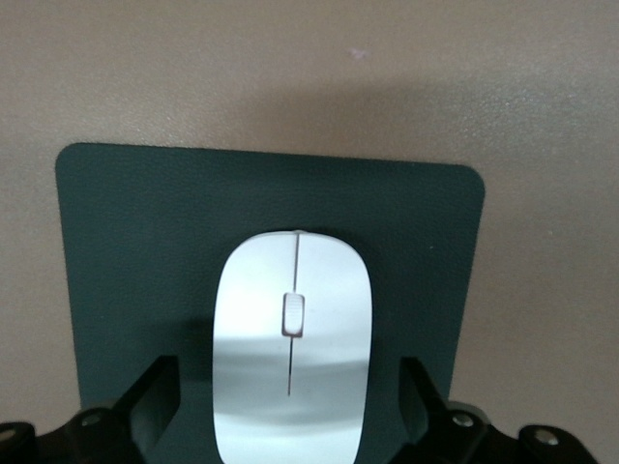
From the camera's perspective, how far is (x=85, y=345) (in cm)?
15.8

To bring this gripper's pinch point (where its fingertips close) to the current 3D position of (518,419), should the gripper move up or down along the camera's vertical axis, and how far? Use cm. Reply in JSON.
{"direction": "down", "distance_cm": 2.2}

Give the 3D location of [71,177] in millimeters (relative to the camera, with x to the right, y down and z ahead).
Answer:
(-92, -22, 141)

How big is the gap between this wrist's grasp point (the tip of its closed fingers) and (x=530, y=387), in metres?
0.109

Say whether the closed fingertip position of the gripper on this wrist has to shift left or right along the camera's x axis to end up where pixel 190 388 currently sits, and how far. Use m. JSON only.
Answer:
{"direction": "left", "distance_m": 0.044}

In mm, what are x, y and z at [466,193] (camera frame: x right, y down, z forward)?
(60, -16, 145)

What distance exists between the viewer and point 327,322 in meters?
0.135

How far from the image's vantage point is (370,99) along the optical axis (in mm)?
136

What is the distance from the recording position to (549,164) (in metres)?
0.143

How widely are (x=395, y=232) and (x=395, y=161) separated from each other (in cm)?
2.7

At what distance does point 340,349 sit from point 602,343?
0.119 meters

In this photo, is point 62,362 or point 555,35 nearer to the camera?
point 555,35

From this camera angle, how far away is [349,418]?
0.480 ft

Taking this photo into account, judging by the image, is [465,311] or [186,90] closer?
[186,90]

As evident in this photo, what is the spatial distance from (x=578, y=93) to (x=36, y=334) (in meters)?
0.236

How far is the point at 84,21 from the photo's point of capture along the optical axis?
12.9 centimetres

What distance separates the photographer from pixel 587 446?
17.6cm

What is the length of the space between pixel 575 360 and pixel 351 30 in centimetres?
16.7

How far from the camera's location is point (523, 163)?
143 millimetres

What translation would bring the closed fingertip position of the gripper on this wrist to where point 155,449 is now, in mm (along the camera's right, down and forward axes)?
(-62, 37, 7)

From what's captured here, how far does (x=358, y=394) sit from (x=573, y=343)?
0.099 meters

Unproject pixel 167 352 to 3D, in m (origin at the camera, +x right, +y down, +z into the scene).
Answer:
(-0.062, 0.050, 0.159)

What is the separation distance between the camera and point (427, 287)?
0.504ft

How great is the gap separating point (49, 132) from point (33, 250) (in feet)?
0.156

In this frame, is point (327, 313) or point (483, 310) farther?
point (483, 310)
